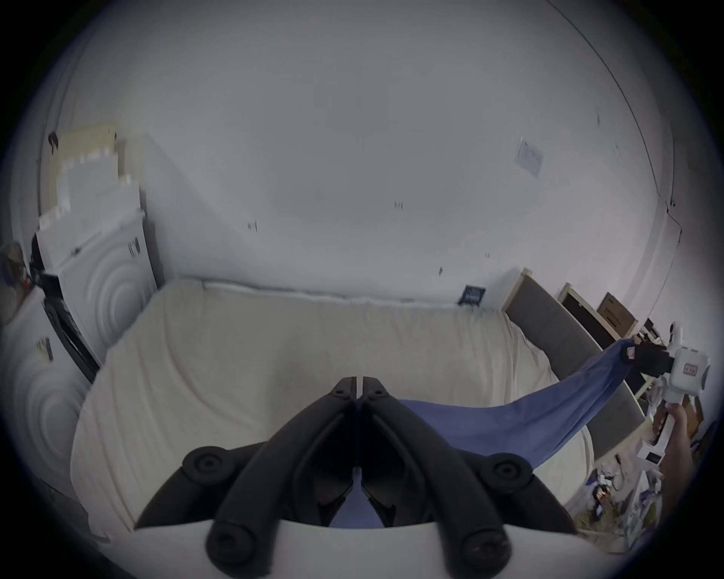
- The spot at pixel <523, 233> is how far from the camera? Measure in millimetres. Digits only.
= 1052
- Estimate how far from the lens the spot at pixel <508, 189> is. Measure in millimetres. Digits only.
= 892
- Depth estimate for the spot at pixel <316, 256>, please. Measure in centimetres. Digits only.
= 99.3
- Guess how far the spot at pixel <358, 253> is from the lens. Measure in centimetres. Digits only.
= 101.5
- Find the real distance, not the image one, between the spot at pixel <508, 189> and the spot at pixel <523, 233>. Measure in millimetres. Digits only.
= 331
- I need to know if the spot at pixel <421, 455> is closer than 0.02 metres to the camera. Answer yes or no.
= no
